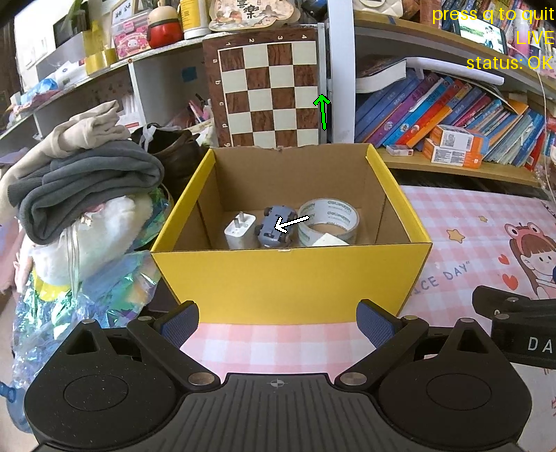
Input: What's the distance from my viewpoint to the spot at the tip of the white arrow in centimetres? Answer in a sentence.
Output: The camera is separated from the spot at the tip of the white arrow by 33.2 cm.
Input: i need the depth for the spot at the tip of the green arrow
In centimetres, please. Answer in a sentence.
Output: The spot at the tip of the green arrow lies at roughly 44.9 cm from the camera.
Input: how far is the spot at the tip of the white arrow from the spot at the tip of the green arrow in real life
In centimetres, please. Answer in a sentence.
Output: Measured point to point, the spot at the tip of the green arrow and the spot at the tip of the white arrow are 30.4 cm apart.
